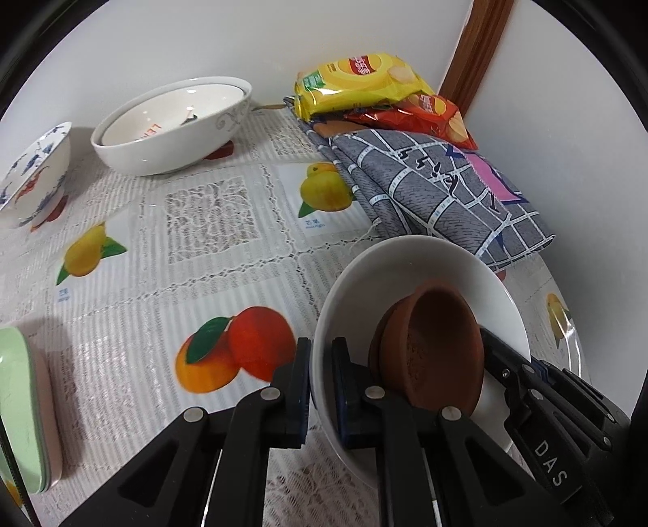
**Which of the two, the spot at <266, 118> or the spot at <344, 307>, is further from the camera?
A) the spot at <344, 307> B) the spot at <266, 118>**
B

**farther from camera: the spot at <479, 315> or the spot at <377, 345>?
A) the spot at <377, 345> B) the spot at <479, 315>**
B

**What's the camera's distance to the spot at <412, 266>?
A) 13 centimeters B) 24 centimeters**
A

